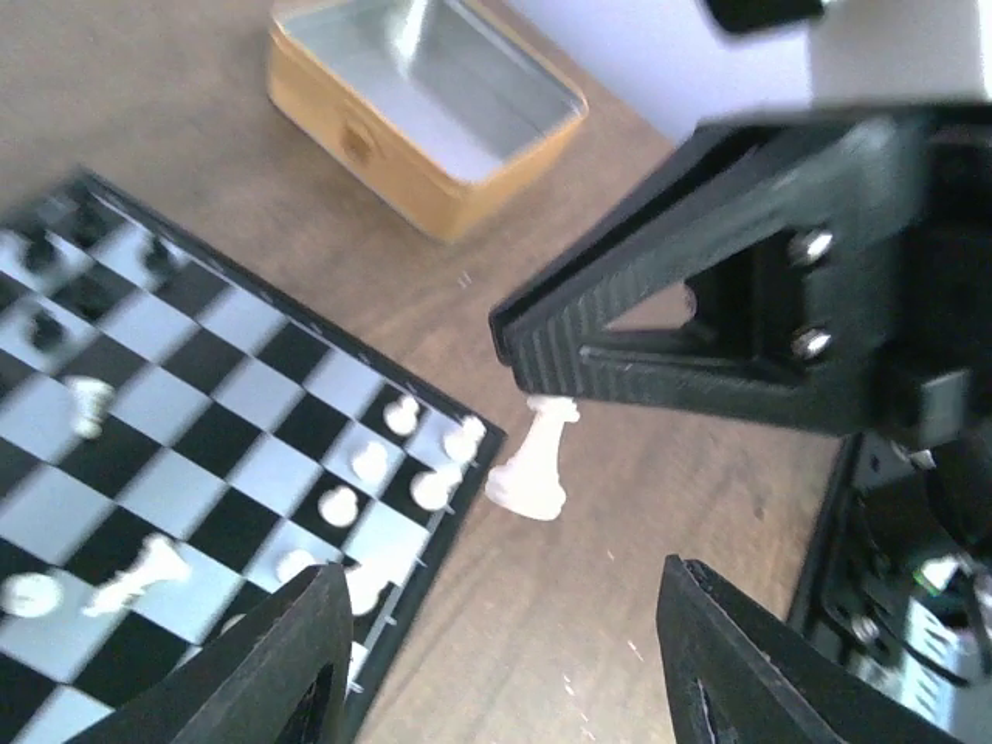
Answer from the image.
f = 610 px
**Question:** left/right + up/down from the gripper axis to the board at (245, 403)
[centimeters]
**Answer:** Go 13.1 cm left and 7.0 cm down.

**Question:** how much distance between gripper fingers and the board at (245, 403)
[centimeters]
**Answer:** Around 25.0 cm to the board at (245, 403).

